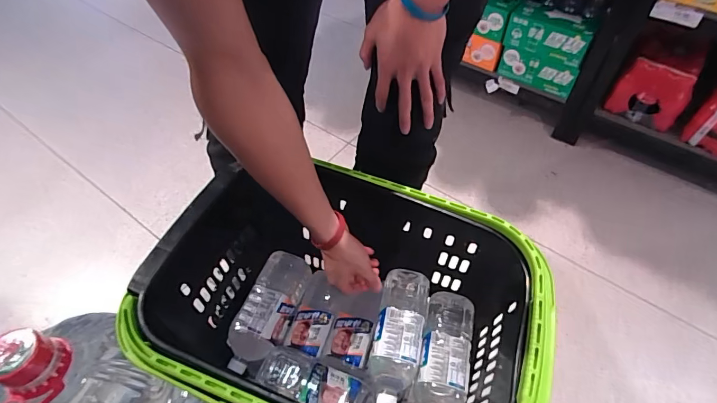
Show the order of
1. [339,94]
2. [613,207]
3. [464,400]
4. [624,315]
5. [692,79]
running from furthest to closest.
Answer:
[339,94], [613,207], [692,79], [624,315], [464,400]

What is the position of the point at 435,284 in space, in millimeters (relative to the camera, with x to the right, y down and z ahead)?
(143, 154, 732)

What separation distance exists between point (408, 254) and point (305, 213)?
0.855ft

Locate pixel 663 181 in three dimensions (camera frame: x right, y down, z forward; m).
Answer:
(1.013, -0.064, 1.295)

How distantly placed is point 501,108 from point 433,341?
3.581 feet

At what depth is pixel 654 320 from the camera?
937 millimetres

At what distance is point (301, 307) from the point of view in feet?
2.579

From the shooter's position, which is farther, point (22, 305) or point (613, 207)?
point (613, 207)

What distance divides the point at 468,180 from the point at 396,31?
2.668ft

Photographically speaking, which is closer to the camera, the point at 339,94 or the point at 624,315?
the point at 624,315

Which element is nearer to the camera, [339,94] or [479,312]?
[479,312]

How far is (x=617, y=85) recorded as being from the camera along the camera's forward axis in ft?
3.801

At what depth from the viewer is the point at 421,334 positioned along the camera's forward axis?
2.148 ft

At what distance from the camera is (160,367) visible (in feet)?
1.506

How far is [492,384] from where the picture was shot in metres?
0.539

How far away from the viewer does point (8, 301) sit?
103.4 cm

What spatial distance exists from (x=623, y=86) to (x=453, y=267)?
0.886 metres

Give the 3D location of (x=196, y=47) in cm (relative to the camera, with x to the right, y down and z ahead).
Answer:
(-14.0, -13.4, 35.5)

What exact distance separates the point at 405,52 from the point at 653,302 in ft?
3.022

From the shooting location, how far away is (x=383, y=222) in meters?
0.710

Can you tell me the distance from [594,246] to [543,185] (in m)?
0.250

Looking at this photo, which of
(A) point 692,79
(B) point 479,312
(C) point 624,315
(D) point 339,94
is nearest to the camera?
(B) point 479,312

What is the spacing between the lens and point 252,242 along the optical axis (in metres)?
0.718
